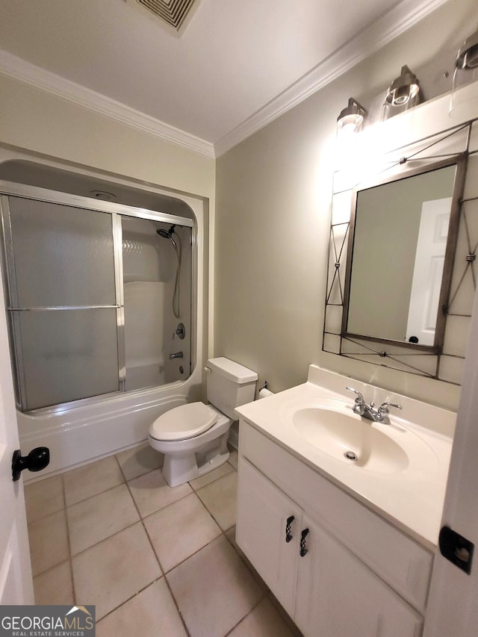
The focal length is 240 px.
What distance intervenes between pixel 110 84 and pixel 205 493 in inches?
99.5

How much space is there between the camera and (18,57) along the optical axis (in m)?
1.24

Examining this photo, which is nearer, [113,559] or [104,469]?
[113,559]

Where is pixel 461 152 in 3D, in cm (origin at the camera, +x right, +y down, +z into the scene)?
(78, -58, 85)

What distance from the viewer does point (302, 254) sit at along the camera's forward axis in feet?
4.62

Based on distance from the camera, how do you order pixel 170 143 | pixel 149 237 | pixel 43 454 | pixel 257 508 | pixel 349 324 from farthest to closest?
pixel 149 237, pixel 170 143, pixel 349 324, pixel 257 508, pixel 43 454

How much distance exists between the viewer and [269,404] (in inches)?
43.4

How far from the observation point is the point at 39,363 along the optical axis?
2072 millimetres

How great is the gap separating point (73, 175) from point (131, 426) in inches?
75.3

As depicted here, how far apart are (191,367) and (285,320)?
3.86ft

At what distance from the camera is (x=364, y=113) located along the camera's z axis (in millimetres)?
1079

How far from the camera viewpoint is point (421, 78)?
94 centimetres

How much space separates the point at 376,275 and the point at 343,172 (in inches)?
21.0

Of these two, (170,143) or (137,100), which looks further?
(170,143)

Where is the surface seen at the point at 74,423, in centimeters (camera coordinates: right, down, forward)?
(-118, 75, 175)

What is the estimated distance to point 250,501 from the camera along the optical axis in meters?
1.05

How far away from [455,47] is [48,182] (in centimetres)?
259

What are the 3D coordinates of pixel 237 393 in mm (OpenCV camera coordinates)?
(-13, 522, 1710)

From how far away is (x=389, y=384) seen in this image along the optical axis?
1.08m

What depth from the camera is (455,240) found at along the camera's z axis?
88 cm

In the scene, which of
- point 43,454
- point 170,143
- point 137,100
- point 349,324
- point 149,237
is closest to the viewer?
point 43,454

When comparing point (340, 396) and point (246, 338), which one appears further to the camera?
point (246, 338)

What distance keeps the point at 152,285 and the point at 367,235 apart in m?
2.31
